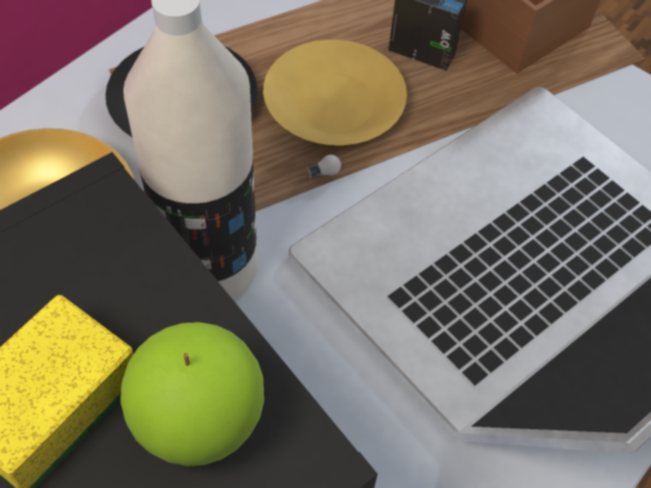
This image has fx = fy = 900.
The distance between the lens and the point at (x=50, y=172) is 0.86 meters.
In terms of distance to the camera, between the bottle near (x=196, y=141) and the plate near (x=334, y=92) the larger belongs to the plate.
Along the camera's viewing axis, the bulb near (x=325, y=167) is 0.87 meters out.
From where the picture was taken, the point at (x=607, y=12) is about 2.32 meters away.
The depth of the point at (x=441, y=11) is 0.91 meters.
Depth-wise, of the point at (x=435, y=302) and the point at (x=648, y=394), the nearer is the point at (x=648, y=394).
